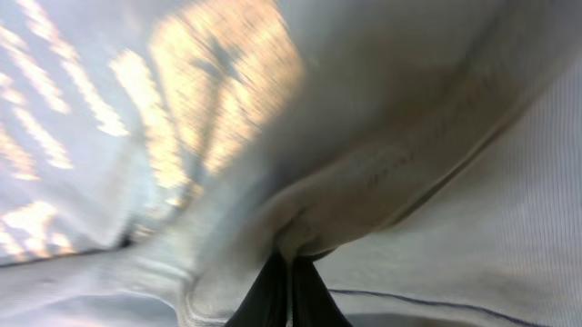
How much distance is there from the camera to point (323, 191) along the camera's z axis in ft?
0.329

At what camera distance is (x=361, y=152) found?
9.4 cm

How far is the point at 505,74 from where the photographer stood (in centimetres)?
7.6

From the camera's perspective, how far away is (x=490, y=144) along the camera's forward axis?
8.3 cm

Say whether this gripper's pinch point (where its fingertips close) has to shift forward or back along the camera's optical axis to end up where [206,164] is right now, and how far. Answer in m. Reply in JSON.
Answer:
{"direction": "forward", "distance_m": 0.018}

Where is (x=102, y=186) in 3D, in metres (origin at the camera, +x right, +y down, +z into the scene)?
(-0.085, 0.011, 0.134)

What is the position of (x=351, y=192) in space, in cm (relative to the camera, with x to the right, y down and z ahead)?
(2.1, 1.0, 9.7)

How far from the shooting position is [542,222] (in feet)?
0.283

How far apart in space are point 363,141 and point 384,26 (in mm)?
33

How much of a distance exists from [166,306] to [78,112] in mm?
103

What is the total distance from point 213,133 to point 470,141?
0.083m

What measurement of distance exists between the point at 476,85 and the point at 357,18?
0.037 meters

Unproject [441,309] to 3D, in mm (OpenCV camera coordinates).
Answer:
(56, 54, 107)

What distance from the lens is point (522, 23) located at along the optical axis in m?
0.071

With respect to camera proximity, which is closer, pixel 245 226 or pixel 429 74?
pixel 429 74

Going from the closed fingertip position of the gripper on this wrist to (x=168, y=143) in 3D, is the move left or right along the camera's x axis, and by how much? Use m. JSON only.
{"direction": "left", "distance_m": 0.046}

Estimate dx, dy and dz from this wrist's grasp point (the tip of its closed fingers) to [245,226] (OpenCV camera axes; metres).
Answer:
(-0.016, -0.009, 0.021)

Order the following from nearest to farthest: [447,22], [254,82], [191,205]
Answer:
1. [447,22]
2. [254,82]
3. [191,205]

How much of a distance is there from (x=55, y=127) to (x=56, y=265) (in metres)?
0.089

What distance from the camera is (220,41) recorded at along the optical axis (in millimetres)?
94

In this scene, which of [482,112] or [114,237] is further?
[114,237]

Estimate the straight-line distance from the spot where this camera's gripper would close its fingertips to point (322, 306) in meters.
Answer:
0.035

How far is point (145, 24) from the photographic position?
0.099 m

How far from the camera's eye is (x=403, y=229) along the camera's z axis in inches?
3.84

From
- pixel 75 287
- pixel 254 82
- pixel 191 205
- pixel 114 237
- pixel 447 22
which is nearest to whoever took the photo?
pixel 447 22

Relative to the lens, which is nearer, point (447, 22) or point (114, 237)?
point (447, 22)

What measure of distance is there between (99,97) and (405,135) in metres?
0.114
